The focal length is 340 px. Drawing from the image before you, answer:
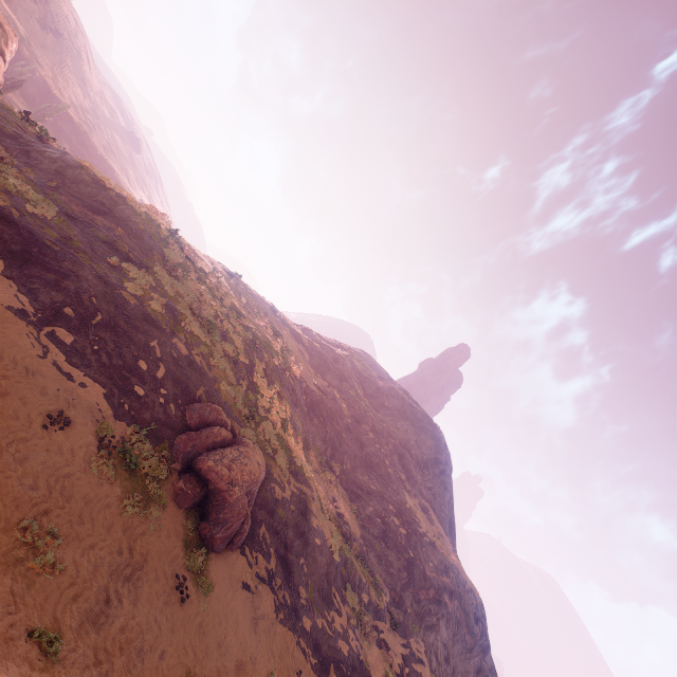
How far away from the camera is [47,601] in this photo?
21.2 ft

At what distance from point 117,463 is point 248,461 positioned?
4.84 meters

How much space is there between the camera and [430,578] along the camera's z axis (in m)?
27.0

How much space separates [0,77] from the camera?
22234 mm

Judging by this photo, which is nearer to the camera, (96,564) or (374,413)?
(96,564)

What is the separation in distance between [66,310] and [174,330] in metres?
4.47

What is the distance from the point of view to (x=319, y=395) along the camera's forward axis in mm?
33688

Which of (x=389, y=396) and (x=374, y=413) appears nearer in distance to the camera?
(x=374, y=413)

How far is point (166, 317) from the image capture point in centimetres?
1619

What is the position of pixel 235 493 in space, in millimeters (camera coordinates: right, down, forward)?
(-3899, 5859, 12797)

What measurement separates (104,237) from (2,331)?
26.8 ft

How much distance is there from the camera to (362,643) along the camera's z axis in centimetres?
1764

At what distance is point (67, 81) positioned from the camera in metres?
62.7

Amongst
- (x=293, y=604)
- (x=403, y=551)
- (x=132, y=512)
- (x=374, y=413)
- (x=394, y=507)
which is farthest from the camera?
(x=374, y=413)

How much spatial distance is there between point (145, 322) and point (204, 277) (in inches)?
367

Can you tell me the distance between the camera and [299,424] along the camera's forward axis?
27125 mm

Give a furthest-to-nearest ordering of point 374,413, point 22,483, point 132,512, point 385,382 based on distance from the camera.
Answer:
point 385,382, point 374,413, point 132,512, point 22,483

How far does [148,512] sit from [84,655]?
177 inches

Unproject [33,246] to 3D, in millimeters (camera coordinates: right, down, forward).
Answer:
(-11460, -3436, 12711)

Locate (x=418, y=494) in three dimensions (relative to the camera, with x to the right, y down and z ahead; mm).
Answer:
(9106, 17789, 38594)

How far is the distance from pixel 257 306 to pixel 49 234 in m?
20.5

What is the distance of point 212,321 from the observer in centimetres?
1938

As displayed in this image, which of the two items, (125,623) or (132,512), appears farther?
(132,512)
